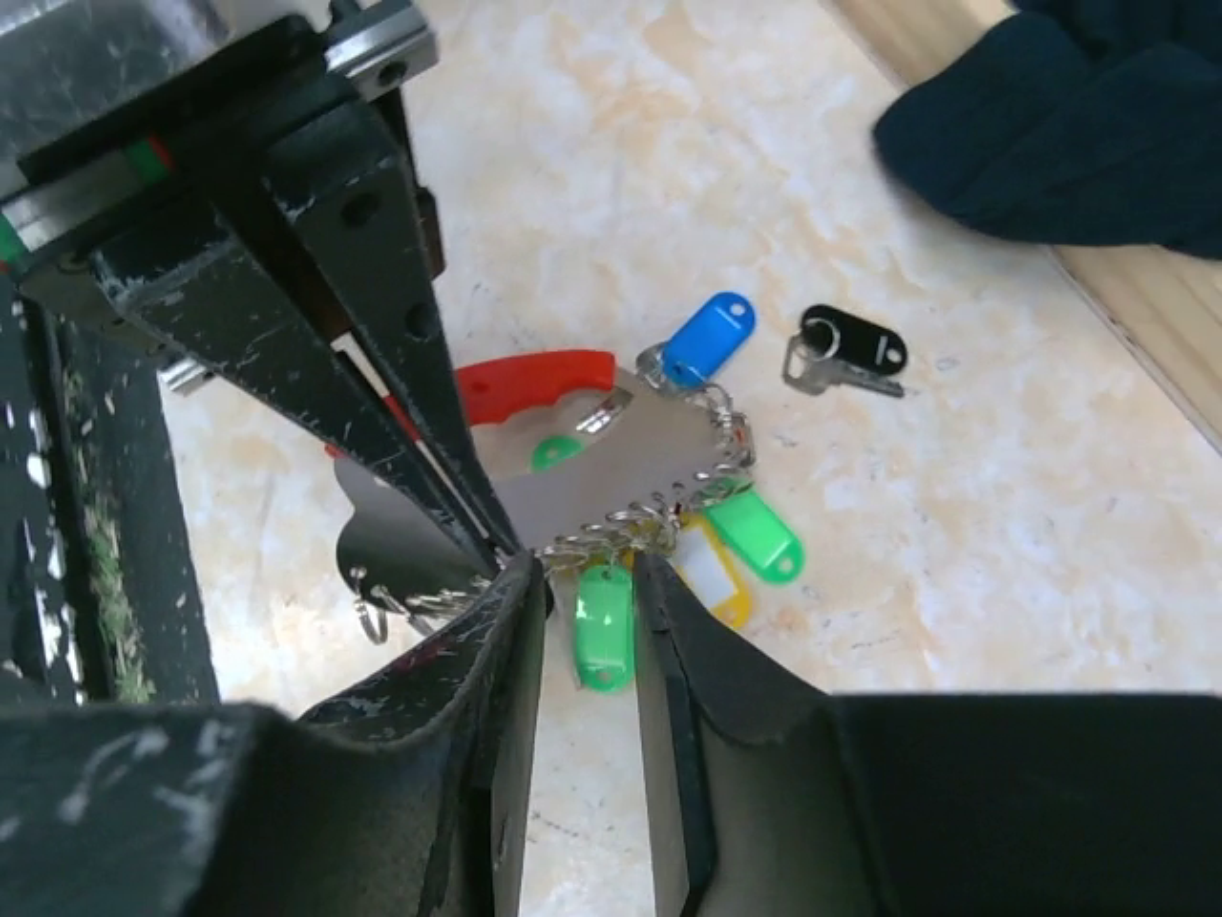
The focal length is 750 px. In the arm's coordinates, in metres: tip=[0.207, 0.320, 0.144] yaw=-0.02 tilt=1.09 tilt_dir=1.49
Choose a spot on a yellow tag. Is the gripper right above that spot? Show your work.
Yellow tag: pixel (701, 562)
Going straight down, the gripper lands at: (553, 594)
Gap right in the picture ≈ 0.057 m
Gap up in the picture ≈ 0.013 m
Picture right, in the arm's axes = (cos(yaw), sin(yaw)) = (cos(-0.02), sin(-0.02)) = (1.000, -0.020)
Picture up, in the arm's axes = (-sin(yaw), cos(yaw)) = (0.020, 1.000)
Move = gap right · picture right + gap up · picture up = 0.057 · (1.000, -0.020) + 0.013 · (0.020, 1.000) = (0.057, 0.012) m
Goal = tip + move = (0.207, 0.320) + (0.057, 0.012) = (0.264, 0.332) m
Distance to move = √(0.057² + 0.012²) = 0.058 m
Lined up (within 0.02 m)? 0.058 ≥ 0.02, so no
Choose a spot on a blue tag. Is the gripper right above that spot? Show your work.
Blue tag: pixel (715, 333)
Going straight down, the gripper lands at: (553, 594)
Gap right in the picture ≈ 0.063 m
Gap up in the picture ≈ 0.104 m
Picture right, in the arm's axes = (cos(yaw), sin(yaw)) = (cos(-0.02), sin(-0.02)) = (1.000, -0.020)
Picture up, in the arm's axes = (-sin(yaw), cos(yaw)) = (0.020, 1.000)
Move = gap right · picture right + gap up · picture up = 0.063 · (1.000, -0.020) + 0.104 · (0.020, 1.000) = (0.065, 0.103) m
Goal = tip + move = (0.207, 0.320) + (0.065, 0.103) = (0.272, 0.423) m
Distance to move = √(0.065² + 0.103²) = 0.122 m
Lined up (within 0.02 m)? 0.122 ≥ 0.02, so no
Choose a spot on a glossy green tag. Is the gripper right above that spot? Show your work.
Glossy green tag: pixel (745, 520)
Going straight down, the gripper lands at: (553, 594)
Gap right in the picture ≈ 0.073 m
Gap up in the picture ≈ 0.029 m
Picture right, in the arm's axes = (cos(yaw), sin(yaw)) = (cos(-0.02), sin(-0.02)) = (1.000, -0.020)
Picture up, in the arm's axes = (-sin(yaw), cos(yaw)) = (0.020, 1.000)
Move = gap right · picture right + gap up · picture up = 0.073 · (1.000, -0.020) + 0.029 · (0.020, 1.000) = (0.074, 0.028) m
Goal = tip + move = (0.207, 0.320) + (0.074, 0.028) = (0.281, 0.348) m
Distance to move = √(0.074² + 0.028²) = 0.079 m
Lined up (within 0.02 m)? 0.079 ≥ 0.02, so no
